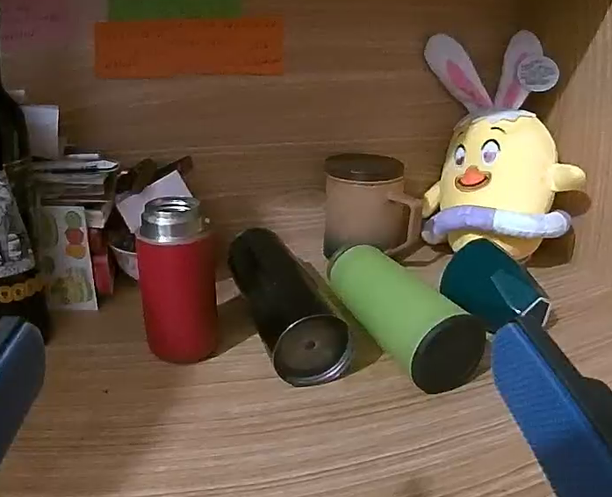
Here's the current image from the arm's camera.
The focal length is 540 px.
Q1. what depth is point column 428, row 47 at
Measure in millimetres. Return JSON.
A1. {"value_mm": 612}

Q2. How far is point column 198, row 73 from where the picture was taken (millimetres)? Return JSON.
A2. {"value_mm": 561}

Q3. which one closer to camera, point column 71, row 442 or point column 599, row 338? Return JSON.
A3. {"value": "point column 71, row 442"}

